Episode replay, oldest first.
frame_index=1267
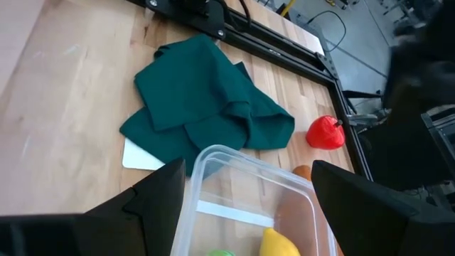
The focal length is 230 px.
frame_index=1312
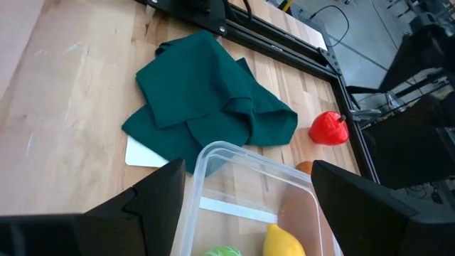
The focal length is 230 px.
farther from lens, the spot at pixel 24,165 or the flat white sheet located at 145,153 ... The flat white sheet located at 145,153.
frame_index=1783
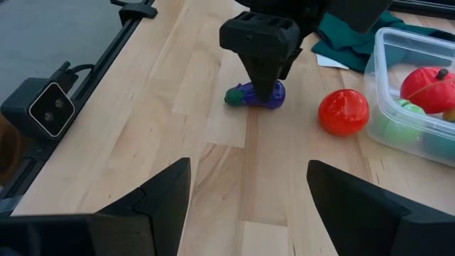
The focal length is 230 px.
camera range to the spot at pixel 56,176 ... 22.1 cm.
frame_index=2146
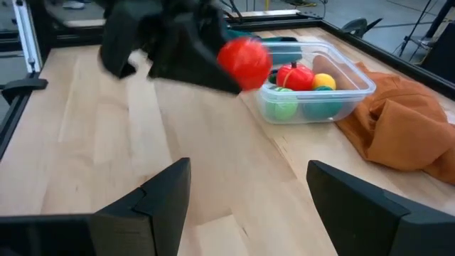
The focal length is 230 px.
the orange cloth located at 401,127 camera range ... 28.5 cm.
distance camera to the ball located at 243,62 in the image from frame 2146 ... 20.6 cm.
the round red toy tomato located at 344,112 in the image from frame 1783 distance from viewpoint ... 25.6 cm.
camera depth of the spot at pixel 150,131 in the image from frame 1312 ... 24.9 cm.
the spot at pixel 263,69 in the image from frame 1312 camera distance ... 41.8 cm.
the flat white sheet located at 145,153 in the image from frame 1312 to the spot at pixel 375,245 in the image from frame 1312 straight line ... 21.3 cm.
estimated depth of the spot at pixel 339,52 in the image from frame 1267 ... 304.3 cm.
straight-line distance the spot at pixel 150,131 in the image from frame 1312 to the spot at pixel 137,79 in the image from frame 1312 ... 6.4 cm.
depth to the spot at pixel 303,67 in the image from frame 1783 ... 35.7 cm.
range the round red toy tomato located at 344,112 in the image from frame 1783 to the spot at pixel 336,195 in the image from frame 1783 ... 19.7 cm.
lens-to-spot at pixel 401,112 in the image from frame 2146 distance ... 28.8 cm.
